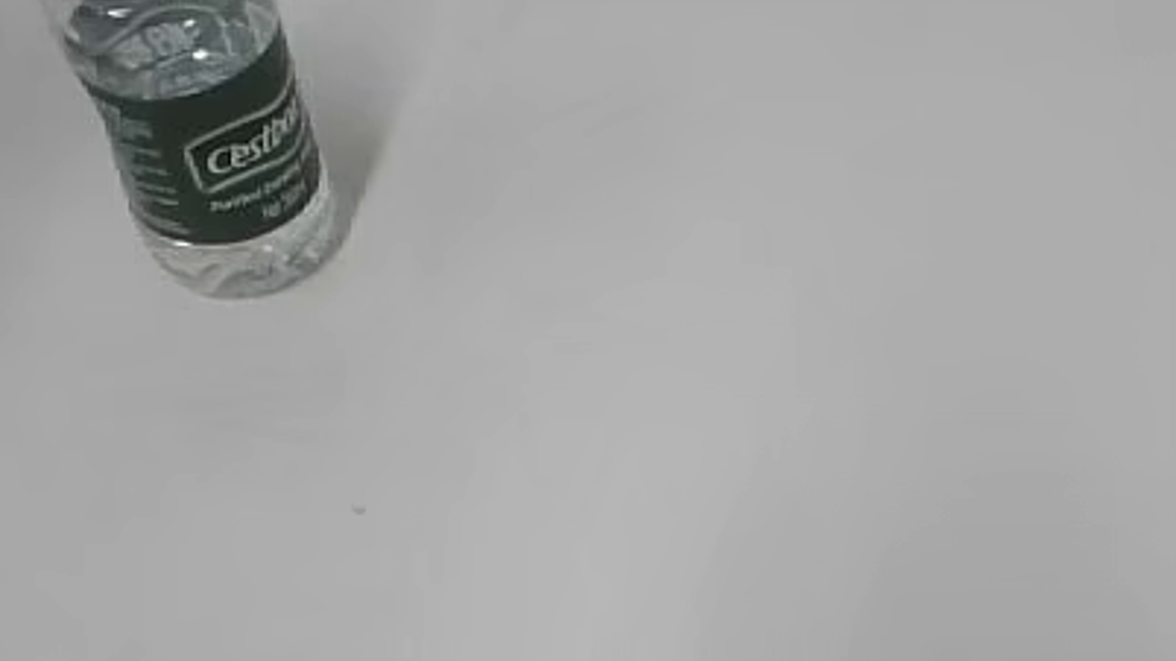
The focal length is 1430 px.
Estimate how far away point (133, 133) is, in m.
0.392
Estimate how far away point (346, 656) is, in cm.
37.5
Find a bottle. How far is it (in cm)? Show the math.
Pixel: (197, 124)
Endpoints: (95, 107), (287, 46)
Size in pixels = sqrt((287 - 95)^2 + (107 - 46)^2) = 201 px
Physical size ≈ 5.3 cm
Distance = focal length * physical size / size in pixels = 1430 * 5.3 / 201 = 37.7 cm
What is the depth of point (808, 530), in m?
0.398
